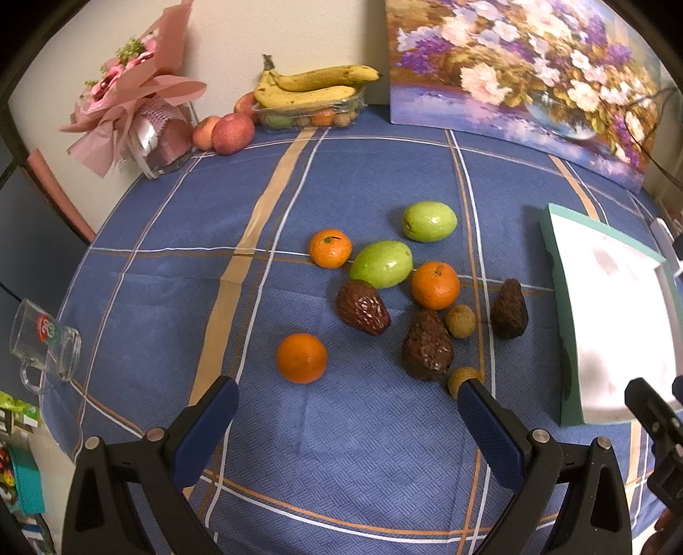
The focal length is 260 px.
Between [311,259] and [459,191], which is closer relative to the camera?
[311,259]

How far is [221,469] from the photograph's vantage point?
0.481 ft

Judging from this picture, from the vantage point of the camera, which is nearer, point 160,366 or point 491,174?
point 160,366

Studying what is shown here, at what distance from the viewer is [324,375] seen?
0.601ft

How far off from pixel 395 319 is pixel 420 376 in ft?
0.183

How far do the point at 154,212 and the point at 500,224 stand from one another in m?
0.480

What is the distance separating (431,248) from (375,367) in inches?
4.77

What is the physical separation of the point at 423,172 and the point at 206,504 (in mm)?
403

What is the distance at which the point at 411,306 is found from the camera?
0.673 ft

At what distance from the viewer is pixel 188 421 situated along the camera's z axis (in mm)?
66

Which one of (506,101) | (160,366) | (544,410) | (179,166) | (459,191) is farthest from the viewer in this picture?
(179,166)

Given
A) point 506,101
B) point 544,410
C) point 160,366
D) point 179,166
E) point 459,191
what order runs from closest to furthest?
point 544,410, point 160,366, point 459,191, point 506,101, point 179,166

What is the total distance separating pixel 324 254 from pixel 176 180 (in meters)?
0.351

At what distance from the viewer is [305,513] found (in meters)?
0.127

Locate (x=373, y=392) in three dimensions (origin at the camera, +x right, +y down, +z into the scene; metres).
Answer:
(0.023, 0.081, 0.173)

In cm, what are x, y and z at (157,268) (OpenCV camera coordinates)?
(-22.6, -1.7, 26.6)

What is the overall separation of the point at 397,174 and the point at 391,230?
0.304 ft

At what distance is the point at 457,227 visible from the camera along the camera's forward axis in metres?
0.244

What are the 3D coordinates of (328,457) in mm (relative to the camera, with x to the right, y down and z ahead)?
(-10, 124, 150)

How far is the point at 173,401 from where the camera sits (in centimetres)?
17.9

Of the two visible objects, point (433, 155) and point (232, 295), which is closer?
point (232, 295)

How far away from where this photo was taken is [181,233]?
29.1 centimetres

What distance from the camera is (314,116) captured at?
14.83 inches
